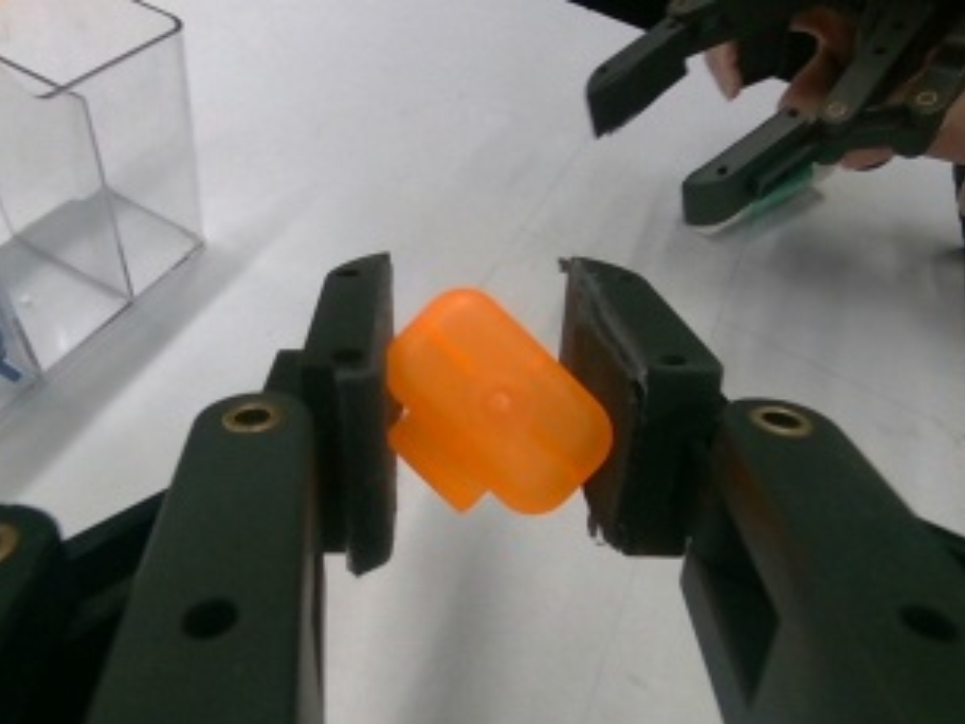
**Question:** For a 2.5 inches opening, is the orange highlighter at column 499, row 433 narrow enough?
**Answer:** yes

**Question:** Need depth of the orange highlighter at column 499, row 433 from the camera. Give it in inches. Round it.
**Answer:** The orange highlighter at column 499, row 433 sits about 4 inches away.

